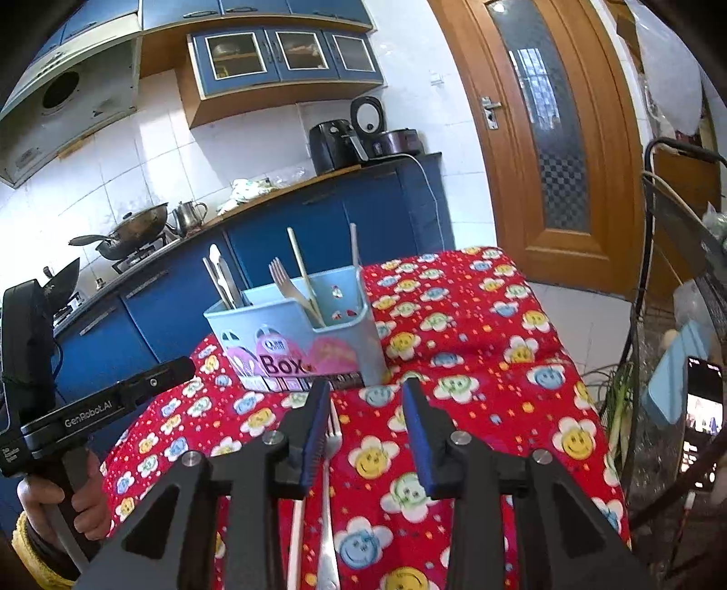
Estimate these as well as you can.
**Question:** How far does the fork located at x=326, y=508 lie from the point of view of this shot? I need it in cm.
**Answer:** The camera is 16.7 centimetres from the fork located at x=326, y=508.

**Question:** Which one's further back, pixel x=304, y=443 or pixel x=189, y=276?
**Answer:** Pixel x=189, y=276 is more distant.

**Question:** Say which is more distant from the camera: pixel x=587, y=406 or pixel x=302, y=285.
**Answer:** The farther one is pixel x=302, y=285.

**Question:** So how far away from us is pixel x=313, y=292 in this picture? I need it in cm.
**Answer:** Around 30.8 centimetres.

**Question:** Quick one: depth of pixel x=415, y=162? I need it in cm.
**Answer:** It's about 126.1 centimetres away.

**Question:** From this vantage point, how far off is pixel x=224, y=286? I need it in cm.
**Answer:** Depth: 32.3 centimetres.

